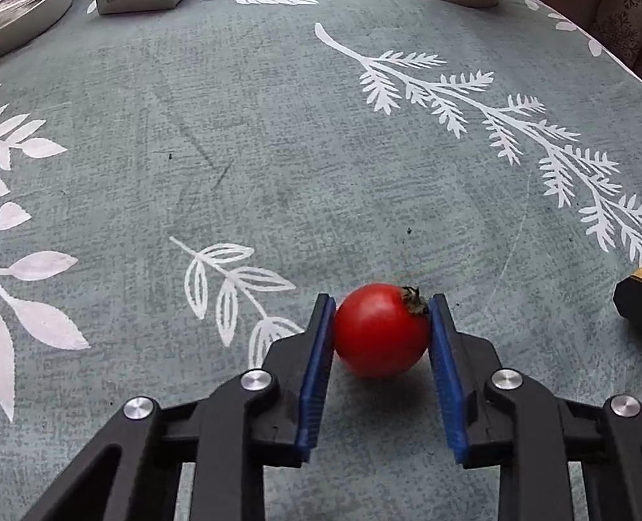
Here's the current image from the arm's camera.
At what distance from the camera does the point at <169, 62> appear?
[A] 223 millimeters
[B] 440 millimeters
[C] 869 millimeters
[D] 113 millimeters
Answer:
A
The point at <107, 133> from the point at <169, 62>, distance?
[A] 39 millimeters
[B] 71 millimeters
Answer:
B
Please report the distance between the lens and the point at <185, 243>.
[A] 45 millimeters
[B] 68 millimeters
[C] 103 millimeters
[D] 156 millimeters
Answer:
D
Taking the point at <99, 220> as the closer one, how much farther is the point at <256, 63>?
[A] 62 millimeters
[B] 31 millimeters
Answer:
A
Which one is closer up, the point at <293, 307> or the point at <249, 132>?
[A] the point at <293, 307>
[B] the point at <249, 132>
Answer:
A
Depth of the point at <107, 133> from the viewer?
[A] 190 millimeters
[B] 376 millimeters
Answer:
A
